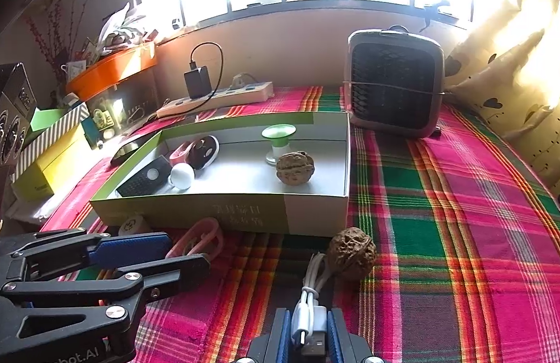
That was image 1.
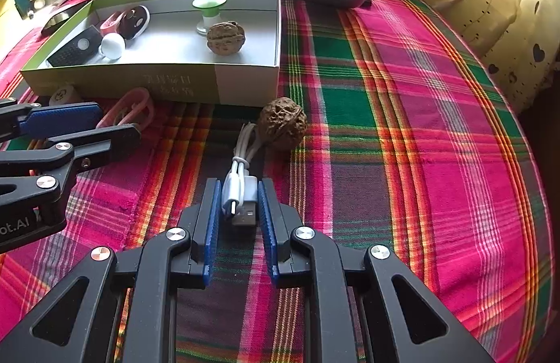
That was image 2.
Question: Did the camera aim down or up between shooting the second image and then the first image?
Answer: up

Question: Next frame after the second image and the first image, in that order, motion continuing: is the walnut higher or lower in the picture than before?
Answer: lower

